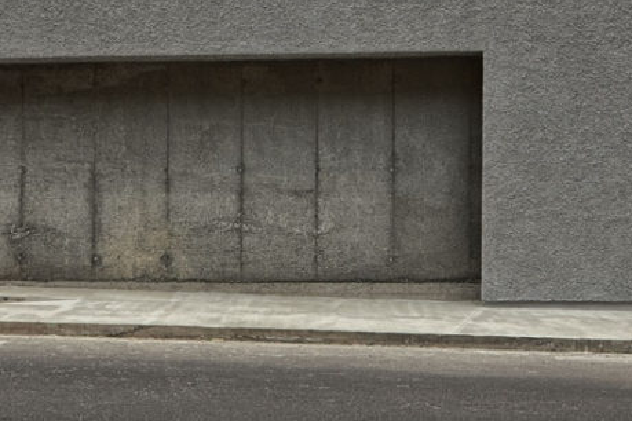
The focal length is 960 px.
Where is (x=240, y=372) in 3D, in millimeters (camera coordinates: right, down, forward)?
(-645, 1362, 8150)

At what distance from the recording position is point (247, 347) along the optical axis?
9.44 meters

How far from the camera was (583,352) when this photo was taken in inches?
378

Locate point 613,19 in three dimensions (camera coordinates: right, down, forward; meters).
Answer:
(3.48, -2.24, 11.28)

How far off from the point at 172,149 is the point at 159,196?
657mm

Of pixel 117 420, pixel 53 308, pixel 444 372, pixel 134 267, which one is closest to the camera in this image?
pixel 117 420

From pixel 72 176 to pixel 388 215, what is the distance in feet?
14.1

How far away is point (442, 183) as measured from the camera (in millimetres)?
12454

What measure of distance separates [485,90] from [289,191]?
9.47 feet

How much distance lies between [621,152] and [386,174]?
2.91 meters

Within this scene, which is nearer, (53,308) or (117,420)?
(117,420)

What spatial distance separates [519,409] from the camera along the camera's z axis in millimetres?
7010

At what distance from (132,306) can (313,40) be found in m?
3.87

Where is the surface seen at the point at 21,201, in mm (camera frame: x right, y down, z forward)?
(-4036, -123, 12920)

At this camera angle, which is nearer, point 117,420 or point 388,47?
point 117,420

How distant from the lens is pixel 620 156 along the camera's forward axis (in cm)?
1136

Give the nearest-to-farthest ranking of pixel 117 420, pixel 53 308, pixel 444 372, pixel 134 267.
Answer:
pixel 117 420 < pixel 444 372 < pixel 53 308 < pixel 134 267

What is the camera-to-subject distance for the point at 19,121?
12.9 metres

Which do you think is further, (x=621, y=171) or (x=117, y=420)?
(x=621, y=171)

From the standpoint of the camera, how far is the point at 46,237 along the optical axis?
12911 millimetres

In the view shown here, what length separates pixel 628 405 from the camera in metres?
7.22

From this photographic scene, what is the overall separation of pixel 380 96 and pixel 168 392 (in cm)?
626

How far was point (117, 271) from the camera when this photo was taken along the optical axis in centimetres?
1289
